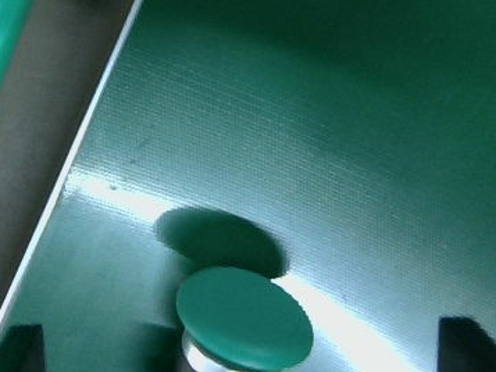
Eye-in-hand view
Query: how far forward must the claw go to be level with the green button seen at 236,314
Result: About 1.2 cm, forward only.
